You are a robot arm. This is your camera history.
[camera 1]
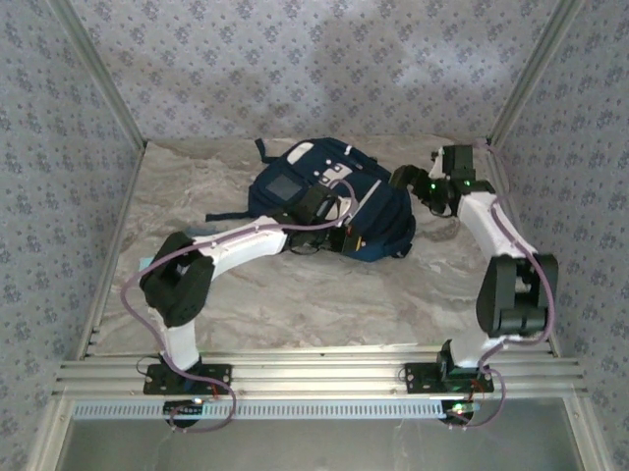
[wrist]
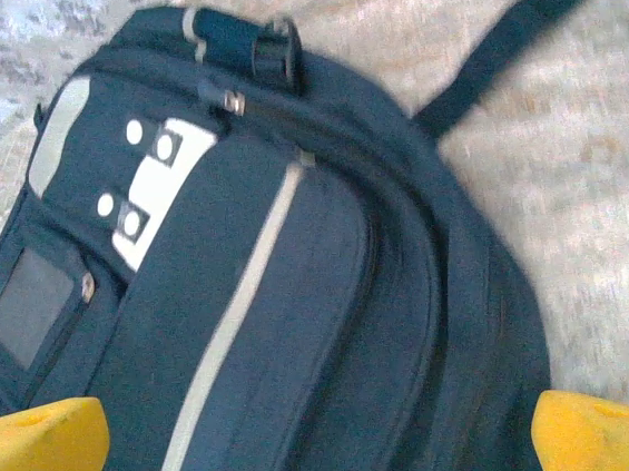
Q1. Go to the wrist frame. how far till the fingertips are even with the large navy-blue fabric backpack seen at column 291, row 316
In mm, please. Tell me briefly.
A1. Looks like 97 mm.

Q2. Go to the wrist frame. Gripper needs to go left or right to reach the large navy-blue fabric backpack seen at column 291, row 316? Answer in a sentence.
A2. Pretty sure it's left.

